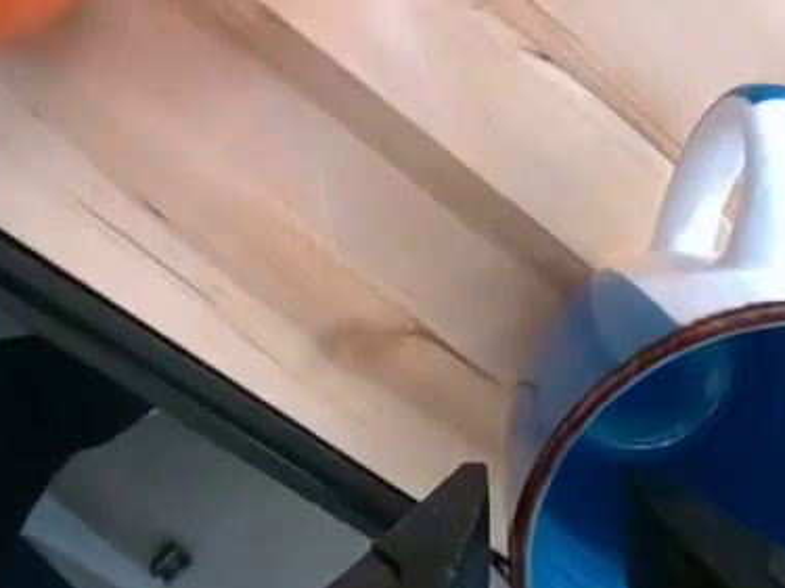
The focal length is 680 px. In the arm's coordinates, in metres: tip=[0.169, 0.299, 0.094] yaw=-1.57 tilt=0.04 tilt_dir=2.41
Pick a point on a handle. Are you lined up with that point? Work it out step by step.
Handle: pixel (748, 155)
Spot straight below the gripper: (540, 311)
Error right in the picture ≈ 0.033 m
Error up in the picture ≈ 0.050 m
Picture right, in the arm's axes = (cos(yaw), sin(yaw)) = (cos(-1.57), sin(-1.57)) = (0.001, -1.000)
Picture up, in the arm's axes = (-sin(yaw), cos(yaw)) = (1.000, 0.001)
Move = error right · picture right + error up · picture up = 0.033 · (0.001, -1.000) + 0.050 · (1.000, 0.001) = (0.050, -0.033) m
New position = tip + move = (0.169, 0.299) + (0.050, -0.033) = (0.219, 0.266) m
Distance to move = √(0.050² + (-0.033)²) = 0.060 m
Lined up (within 0.02 m)? 0.060 ≥ 0.02, so no
